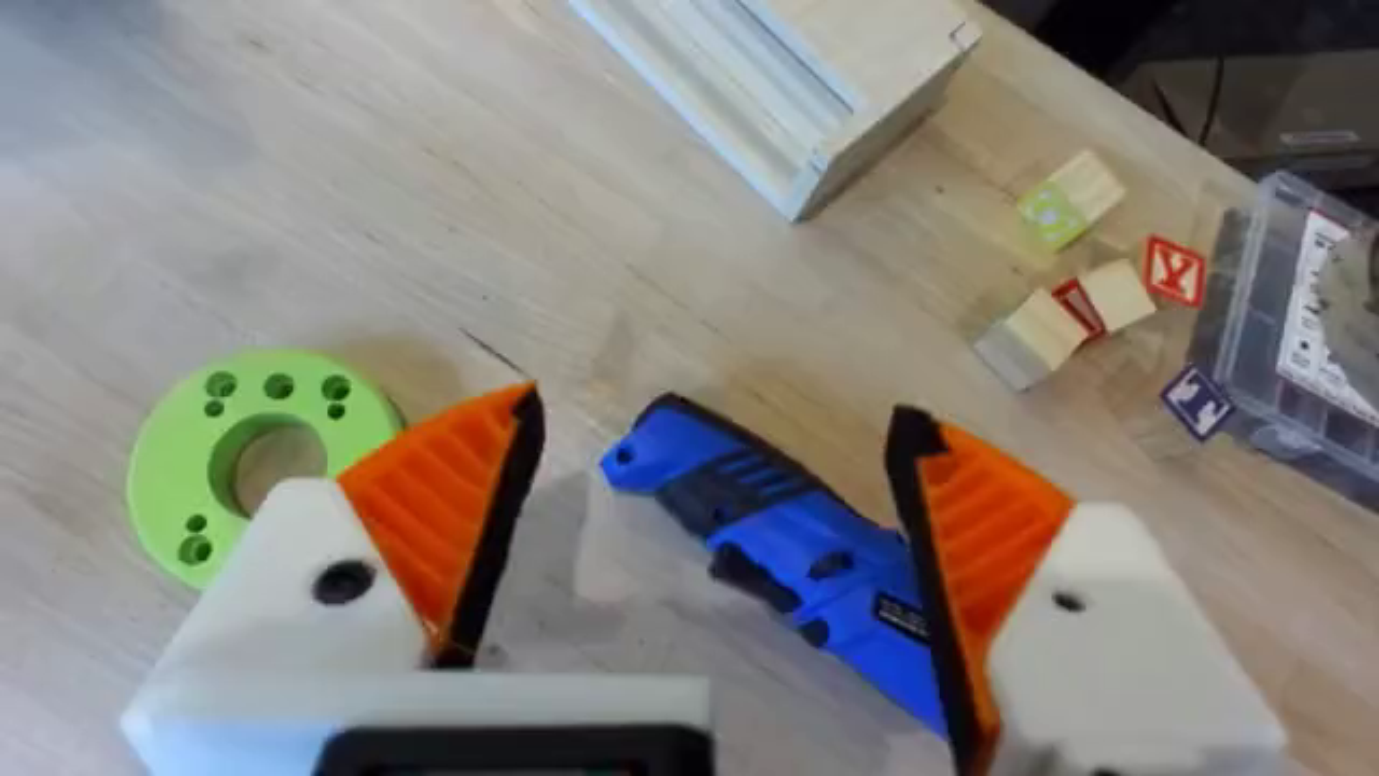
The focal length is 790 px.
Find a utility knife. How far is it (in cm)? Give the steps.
Location: (776, 542)
Edges: (769, 604), (843, 500)
Size in the image = √((843 - 769)² + (604 - 500)²) = 128 px
Physical size ≈ 4.7 cm
Depth = focal length × physical size / size in the image = 790 × 4.7 / 128 = 29.0 cm
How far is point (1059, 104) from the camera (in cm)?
42.6
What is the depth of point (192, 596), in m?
0.277
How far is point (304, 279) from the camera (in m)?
0.318
